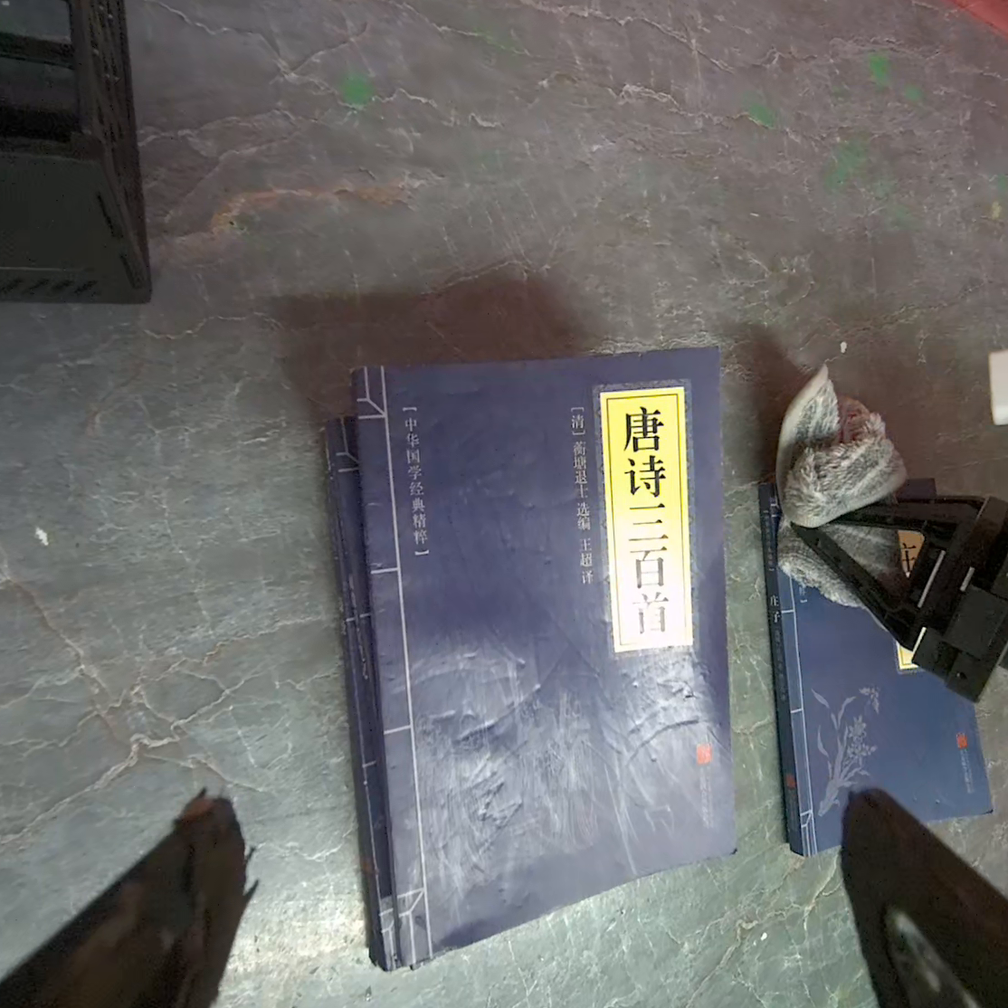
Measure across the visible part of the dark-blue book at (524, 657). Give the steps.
Real size ≈ 12.8 cm
Endpoints: (375, 666), (725, 647)
Size in the image = sqrt((725 - 375)^2 + (666 - 647)^2) = 351 px
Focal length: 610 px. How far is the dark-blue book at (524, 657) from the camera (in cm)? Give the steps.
Distance from the camera = focal length * real size / size in the image = 610 * 12.8 / 351 = 22.2 cm
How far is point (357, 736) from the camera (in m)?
0.225
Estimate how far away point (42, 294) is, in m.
0.202
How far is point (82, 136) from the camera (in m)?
0.144
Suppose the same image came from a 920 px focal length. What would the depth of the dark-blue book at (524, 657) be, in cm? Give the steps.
Distance from the camera = focal length * real size / size in the image = 920 * 12.8 / 351 = 33.5 cm
